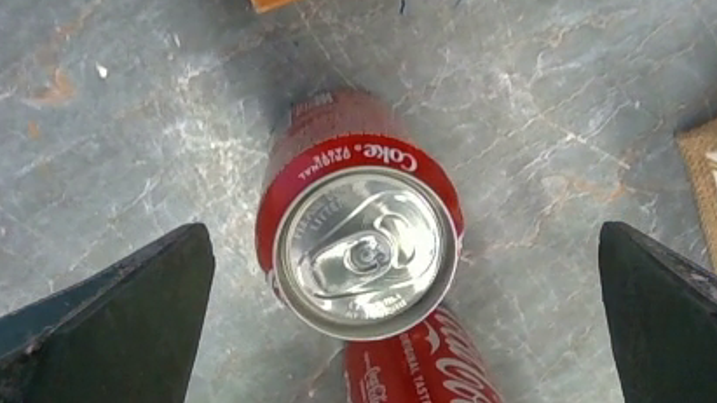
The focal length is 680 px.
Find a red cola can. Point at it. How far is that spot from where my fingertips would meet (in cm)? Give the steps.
Where the fingertips would meet: at (401, 231), depth ≈ 14.9 cm
Red cola can: at (360, 218), depth ≈ 19.6 cm
Forward = object depth − fingertip depth = 19.6 − 14.9 = 4.7 cm
Right of the fingertips ≈ -1.2 cm
Down from the fingertips ≈ 0.2 cm
Distance = √(forward² + right² + down²) = √(4.7² + (-1.2)² + 0.2²) = 4.9 cm
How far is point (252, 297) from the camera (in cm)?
31.6
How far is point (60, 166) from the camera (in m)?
0.287
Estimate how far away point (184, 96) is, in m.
0.289
